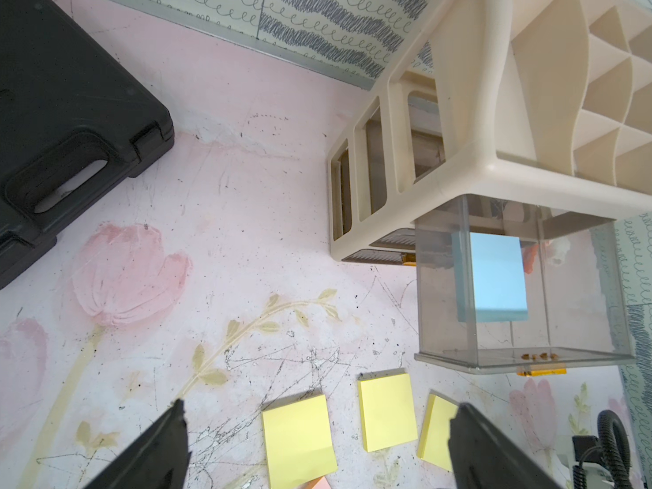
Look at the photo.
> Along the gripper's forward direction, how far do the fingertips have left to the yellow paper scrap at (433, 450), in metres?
Ignoring sideways offset, the yellow paper scrap at (433, 450) is ahead of the fingertips along the gripper's axis by 0.179 metres.
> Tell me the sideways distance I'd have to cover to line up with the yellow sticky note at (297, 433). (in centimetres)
The side offset from the fingertips to the yellow sticky note at (297, 433) works out to 2.5 centimetres to the left.
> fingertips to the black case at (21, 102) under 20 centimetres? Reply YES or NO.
NO.
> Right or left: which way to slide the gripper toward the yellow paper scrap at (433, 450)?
Horizontally, the yellow paper scrap at (433, 450) is offset from the gripper to the right.
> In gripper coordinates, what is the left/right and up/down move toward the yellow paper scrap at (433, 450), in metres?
The sideways and vertical offset from the gripper's axis to the yellow paper scrap at (433, 450) is 0.150 metres to the right and 0.306 metres down.
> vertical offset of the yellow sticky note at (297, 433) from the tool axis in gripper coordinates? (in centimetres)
The up/down move of the end effector in its own frame that lines it up with the yellow sticky note at (297, 433) is 23.5 centimetres down.
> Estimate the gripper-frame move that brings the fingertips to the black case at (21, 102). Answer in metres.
Measured from the fingertips in gripper coordinates, the black case at (21, 102) lies 0.268 metres to the left, 0.082 metres up and 0.233 metres forward.
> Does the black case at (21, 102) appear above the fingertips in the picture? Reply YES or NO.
YES.
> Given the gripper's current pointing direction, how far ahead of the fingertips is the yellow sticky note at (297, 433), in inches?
Projected onto the approach axis, the distance from the fingertips to the yellow sticky note at (297, 433) comes to 6.1 inches.
